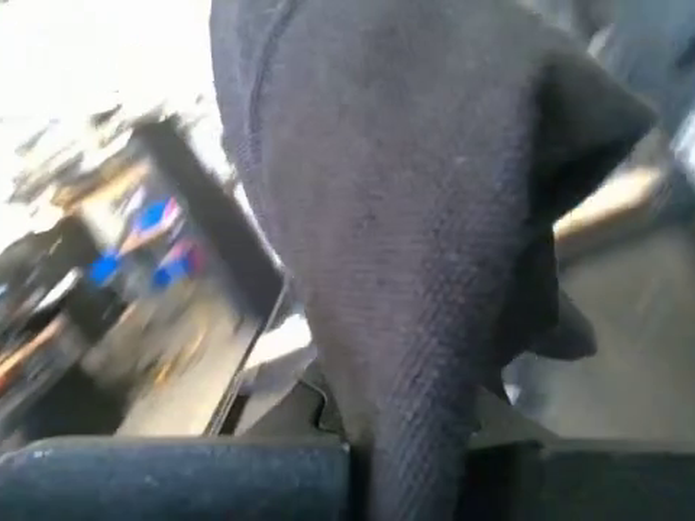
distance from camera to the point at <44, 434>:
3.00 meters
distance from camera to the point at <61, 148>:
3.83 meters
line length the point at <34, 349> to the point at <183, 157>:
1.93 meters
depth of the point at <129, 23>:
3.59 meters
the point at <251, 423> vs the point at <12, 311> closest:
the point at <251, 423>
lens-to-point at <34, 349> distance:
3.55 meters
3D dist the point at <12, 311> to the point at <44, 434>:
1.26 meters
